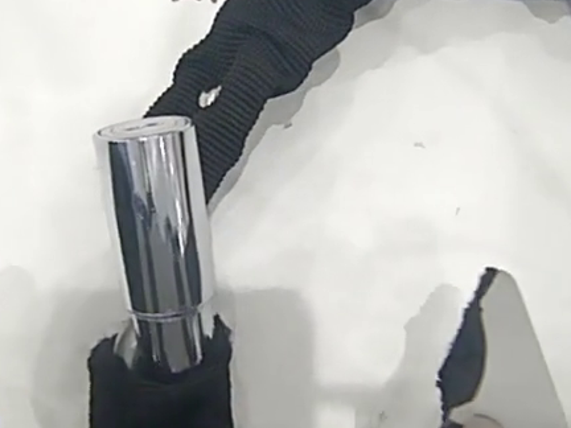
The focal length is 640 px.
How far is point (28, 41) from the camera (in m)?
0.164
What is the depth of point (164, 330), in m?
0.114
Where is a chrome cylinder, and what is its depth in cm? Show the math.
Location: (156, 242)
Endpoints: (119, 252), (207, 236)
Apparent size = sqrt((207 - 119)^2 + (252 - 236)^2) = 89 px
True size ≈ 1.6 cm
Depth = focal length * true size / apparent size = 640 * 1.6 / 89 = 11.5 cm
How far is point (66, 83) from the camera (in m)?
0.161
